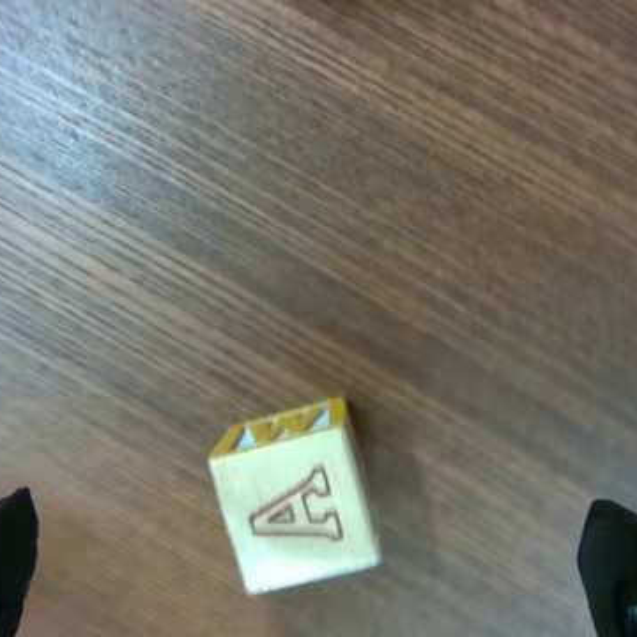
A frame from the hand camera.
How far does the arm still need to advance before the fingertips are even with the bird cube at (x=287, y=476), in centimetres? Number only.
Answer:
2.6
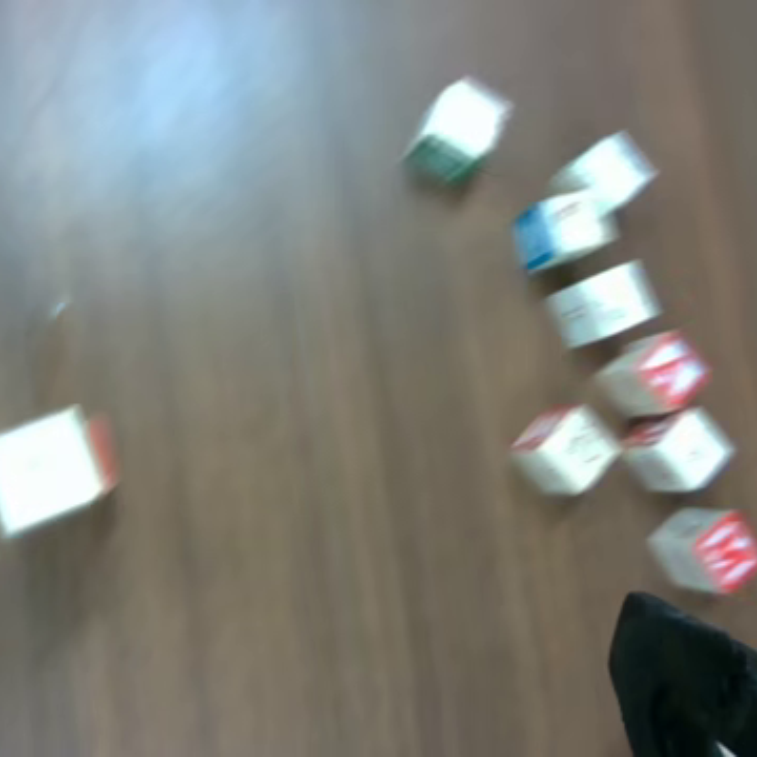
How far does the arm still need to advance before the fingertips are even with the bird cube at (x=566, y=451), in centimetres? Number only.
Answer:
20.7
